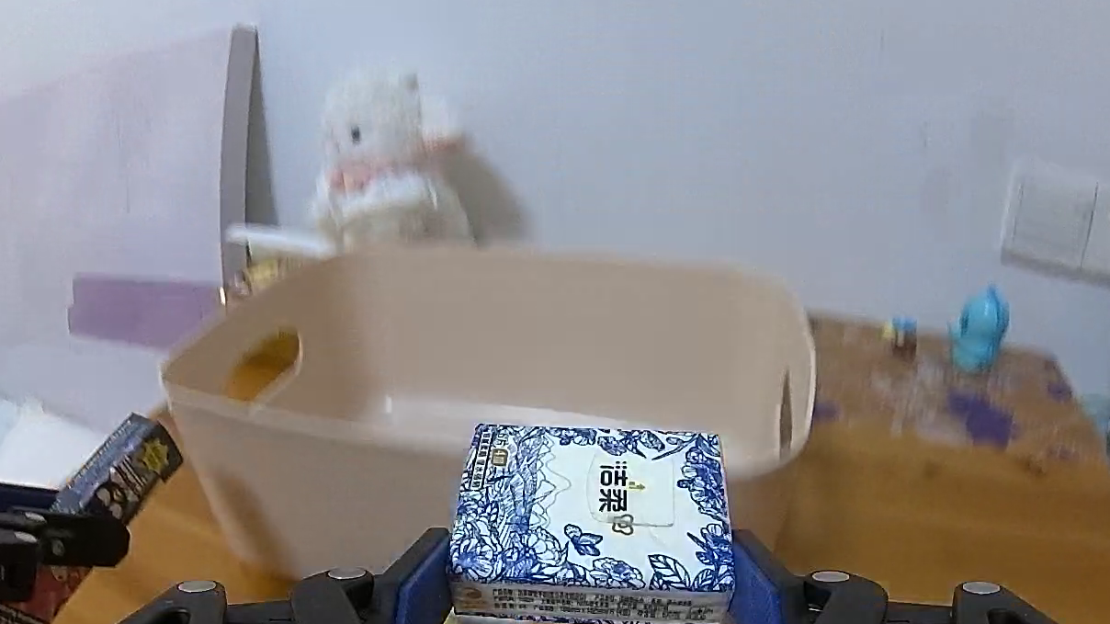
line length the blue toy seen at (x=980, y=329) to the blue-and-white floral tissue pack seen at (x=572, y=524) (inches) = 20.4
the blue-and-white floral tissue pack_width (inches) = 2.1
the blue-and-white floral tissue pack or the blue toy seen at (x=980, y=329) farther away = blue toy
